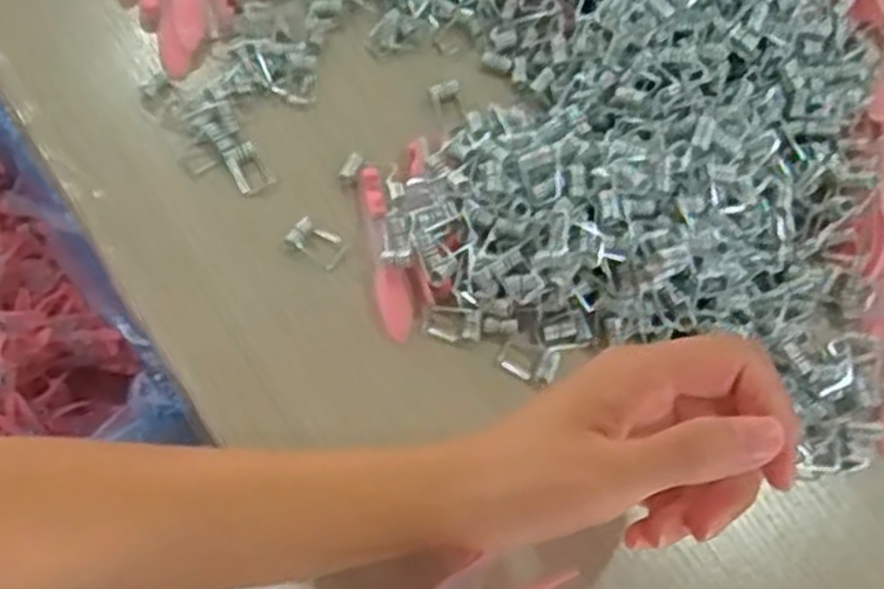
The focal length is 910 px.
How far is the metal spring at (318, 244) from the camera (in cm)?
38.6
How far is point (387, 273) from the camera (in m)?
0.38
